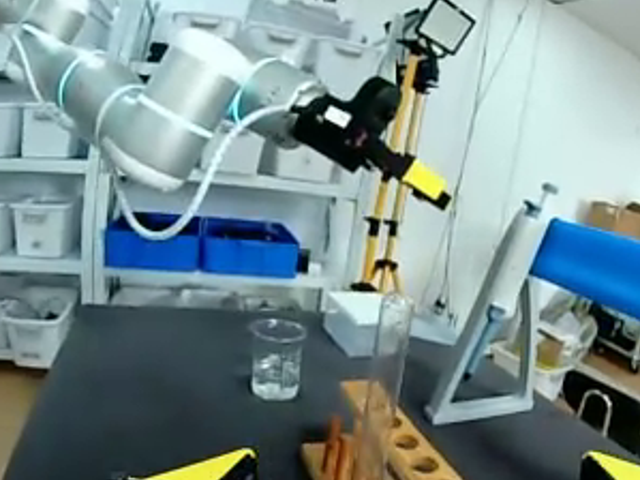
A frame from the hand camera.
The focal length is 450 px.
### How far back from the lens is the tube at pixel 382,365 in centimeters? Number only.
25.8

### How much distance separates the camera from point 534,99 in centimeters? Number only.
283.0

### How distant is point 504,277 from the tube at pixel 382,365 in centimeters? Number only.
23.9

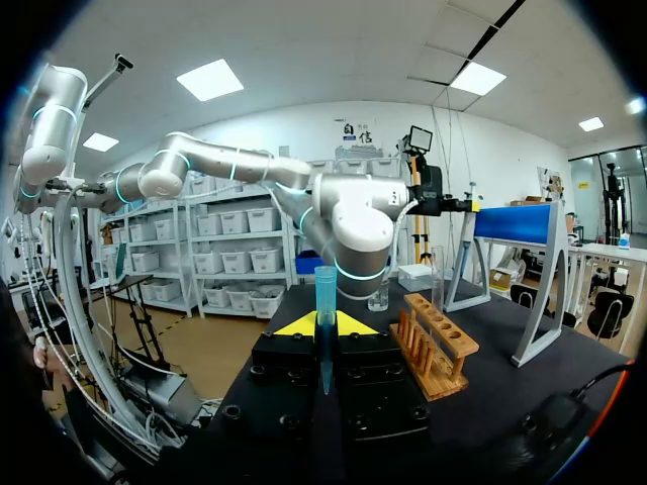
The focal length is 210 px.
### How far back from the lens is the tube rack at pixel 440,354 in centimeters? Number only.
29.7

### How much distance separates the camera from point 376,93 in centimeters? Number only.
222.9

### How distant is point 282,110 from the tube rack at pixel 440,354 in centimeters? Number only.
297.9

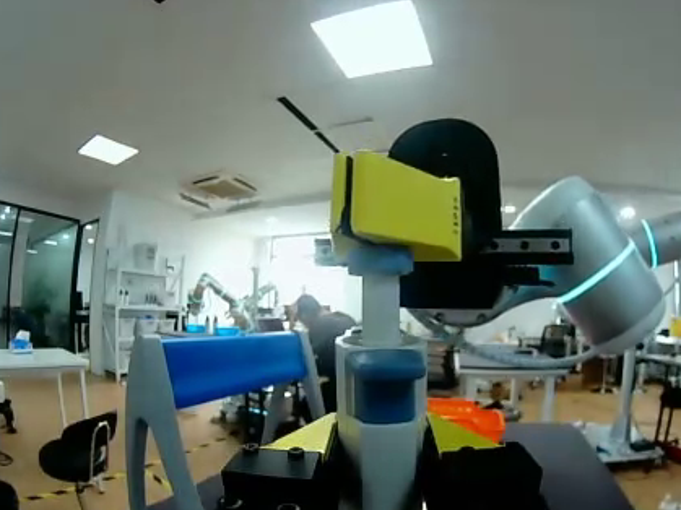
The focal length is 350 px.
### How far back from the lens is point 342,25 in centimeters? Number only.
165.5

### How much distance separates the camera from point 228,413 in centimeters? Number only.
283.5

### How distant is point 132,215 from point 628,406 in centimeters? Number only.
602.2

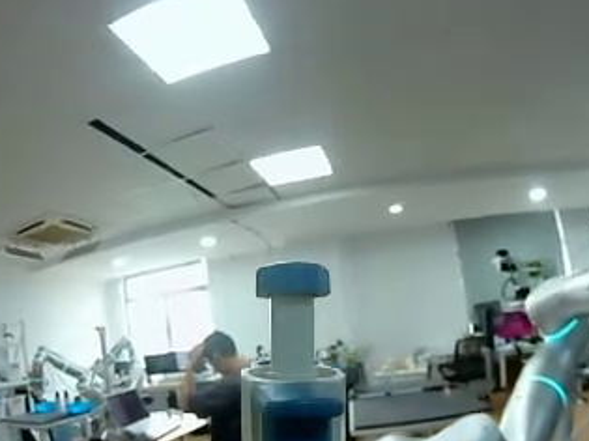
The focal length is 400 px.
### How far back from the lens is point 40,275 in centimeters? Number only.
475.5

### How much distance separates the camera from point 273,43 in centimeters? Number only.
195.8

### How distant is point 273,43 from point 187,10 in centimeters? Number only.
54.5

